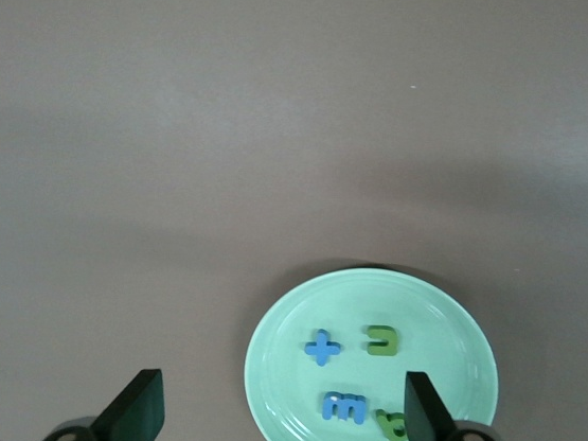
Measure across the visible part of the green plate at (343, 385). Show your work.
True size ≈ 19.6 cm
Edges: (264, 435), (464, 311)
Apparent size = √((464 - 264)² + (435 - 311)²) = 235 px
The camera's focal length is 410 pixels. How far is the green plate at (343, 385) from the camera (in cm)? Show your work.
Depth = focal length × true size / apparent size = 410 × 19.6 / 235 = 34.2 cm
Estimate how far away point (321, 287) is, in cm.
33.1
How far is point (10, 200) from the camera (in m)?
0.361
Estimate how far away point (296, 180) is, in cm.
32.6
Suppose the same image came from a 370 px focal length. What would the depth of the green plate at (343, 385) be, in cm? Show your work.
Depth = focal length × true size / apparent size = 370 × 19.6 / 235 = 30.9 cm
